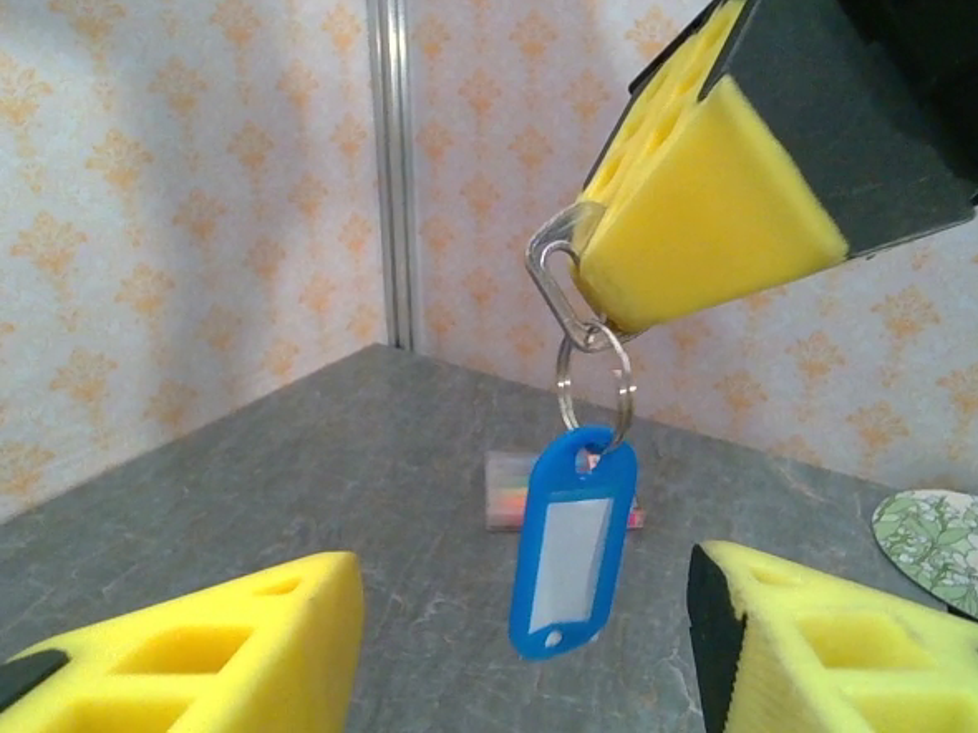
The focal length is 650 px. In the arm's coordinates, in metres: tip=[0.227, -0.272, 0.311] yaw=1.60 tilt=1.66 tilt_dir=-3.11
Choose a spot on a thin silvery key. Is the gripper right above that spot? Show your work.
Thin silvery key: pixel (544, 274)
Spot straight below the gripper: below the picture
Gap right in the picture ≈ 0.001 m
Gap up in the picture ≈ 0.032 m
Picture right, in the arm's axes = (cos(yaw), sin(yaw)) = (cos(1.60), sin(1.60)) = (-0.029, 1.000)
Picture up, in the arm's axes = (-sin(yaw), cos(yaw)) = (-1.000, -0.029)
Move = gap right × picture right + gap up × picture up = 0.001 × (-0.029, 1.000) + 0.032 × (-1.000, -0.029) = (-0.032, 0.000) m
Goal = tip + move = (0.227, -0.272) + (-0.032, 0.000) = (0.195, -0.272) m
Distance to move = √((-0.032)² + 0.000²) = 0.032 m
Lined up (within 0.02 m)? 0.032 ≥ 0.02, so no
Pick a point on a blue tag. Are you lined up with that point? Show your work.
Blue tag: pixel (572, 543)
Spot straight below the gripper: below the picture
Gap right in the picture ≈ 0.007 m
Gap up in the picture ≈ 0.015 m
Picture right, in the arm's axes = (cos(yaw), sin(yaw)) = (cos(1.60), sin(1.60)) = (-0.029, 1.000)
Picture up, in the arm's axes = (-sin(yaw), cos(yaw)) = (-1.000, -0.029)
Move = gap right × picture right + gap up × picture up = 0.007 × (-0.029, 1.000) + 0.015 × (-1.000, -0.029) = (-0.015, 0.007) m
Goal = tip + move = (0.227, -0.272) + (-0.015, 0.007) = (0.212, -0.265) m
Distance to move = √((-0.015)² + 0.007²) = 0.017 m
Lined up (within 0.02 m)? 0.017 < 0.02, so yes
